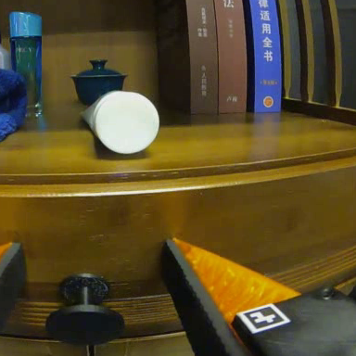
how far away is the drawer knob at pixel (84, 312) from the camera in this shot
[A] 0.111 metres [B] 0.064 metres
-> A
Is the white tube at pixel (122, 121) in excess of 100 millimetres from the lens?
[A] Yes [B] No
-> A
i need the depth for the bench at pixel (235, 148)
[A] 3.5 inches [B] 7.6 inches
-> B
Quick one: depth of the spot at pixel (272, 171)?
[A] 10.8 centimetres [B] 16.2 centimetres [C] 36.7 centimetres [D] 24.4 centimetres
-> B
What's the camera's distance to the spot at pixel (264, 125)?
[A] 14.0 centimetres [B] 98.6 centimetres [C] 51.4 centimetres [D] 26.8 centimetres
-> D
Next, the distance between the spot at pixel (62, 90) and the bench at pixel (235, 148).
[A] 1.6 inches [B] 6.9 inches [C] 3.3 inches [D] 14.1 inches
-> D
